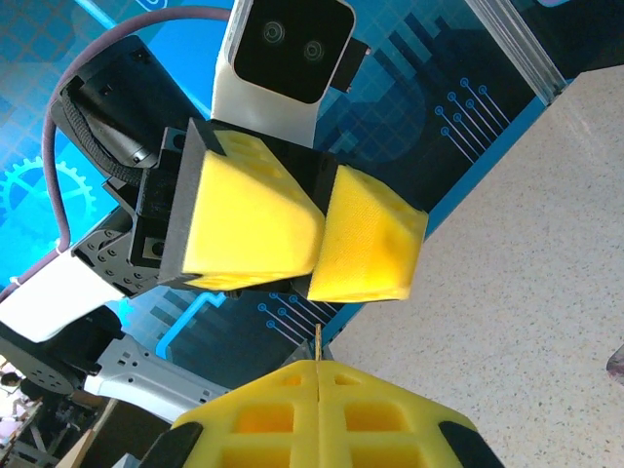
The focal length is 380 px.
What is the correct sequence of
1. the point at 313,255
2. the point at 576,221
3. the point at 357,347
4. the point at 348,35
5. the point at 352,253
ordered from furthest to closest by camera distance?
the point at 357,347, the point at 576,221, the point at 348,35, the point at 352,253, the point at 313,255

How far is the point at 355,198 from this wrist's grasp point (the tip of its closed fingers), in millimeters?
65

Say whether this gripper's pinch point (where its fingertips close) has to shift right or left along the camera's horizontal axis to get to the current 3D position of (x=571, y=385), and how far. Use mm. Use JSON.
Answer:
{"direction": "right", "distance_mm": 249}

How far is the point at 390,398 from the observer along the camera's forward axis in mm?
72

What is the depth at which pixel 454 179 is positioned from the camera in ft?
2.650

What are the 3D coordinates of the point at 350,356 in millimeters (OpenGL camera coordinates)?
(66, -210, -675)

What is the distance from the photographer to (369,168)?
2.516 ft

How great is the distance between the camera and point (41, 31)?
1.999 ft

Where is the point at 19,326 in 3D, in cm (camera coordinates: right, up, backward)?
(-28.5, -8.6, -36.6)

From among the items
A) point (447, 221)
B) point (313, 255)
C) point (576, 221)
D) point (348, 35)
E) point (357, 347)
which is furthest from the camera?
point (447, 221)

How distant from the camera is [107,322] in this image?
445 millimetres

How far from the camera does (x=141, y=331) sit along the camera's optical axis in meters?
0.762

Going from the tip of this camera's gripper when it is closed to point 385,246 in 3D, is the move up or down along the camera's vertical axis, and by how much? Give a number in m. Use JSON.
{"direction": "up", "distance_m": 0.032}

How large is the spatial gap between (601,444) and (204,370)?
0.690 m

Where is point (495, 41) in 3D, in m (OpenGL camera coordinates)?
(0.359, 0.387, -0.745)

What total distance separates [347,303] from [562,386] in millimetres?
478

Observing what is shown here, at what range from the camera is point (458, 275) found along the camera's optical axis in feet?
1.959

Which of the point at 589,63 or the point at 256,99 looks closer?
the point at 256,99

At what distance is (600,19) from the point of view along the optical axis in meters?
0.601

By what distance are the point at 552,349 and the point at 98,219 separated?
72.0cm

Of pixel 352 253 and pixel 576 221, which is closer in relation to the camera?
pixel 352 253

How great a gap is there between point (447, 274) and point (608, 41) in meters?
0.464

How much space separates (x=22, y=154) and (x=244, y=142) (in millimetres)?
720

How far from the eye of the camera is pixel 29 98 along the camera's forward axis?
63.1 centimetres

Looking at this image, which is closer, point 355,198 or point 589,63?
point 355,198

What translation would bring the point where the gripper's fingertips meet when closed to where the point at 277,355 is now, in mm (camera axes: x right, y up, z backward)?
(-80, -222, -740)

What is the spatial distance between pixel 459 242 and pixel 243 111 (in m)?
0.568
